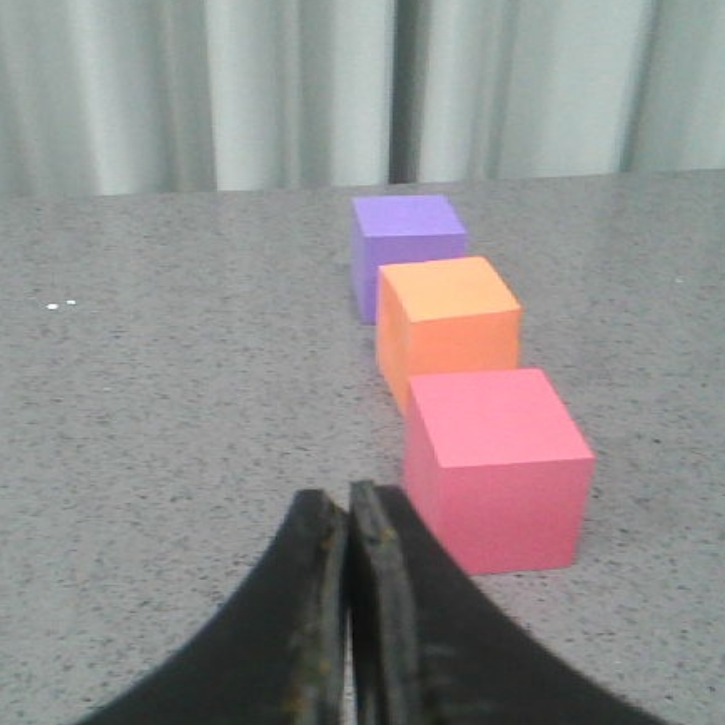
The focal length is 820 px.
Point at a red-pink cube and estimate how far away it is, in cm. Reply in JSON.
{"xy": [498, 458], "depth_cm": 30.7}
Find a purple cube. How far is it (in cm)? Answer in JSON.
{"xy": [398, 229], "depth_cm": 48.0}
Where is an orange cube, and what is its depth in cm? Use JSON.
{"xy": [450, 316], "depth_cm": 39.3}
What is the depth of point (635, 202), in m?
0.669
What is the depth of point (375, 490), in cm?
11.5
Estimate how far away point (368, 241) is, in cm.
47.3
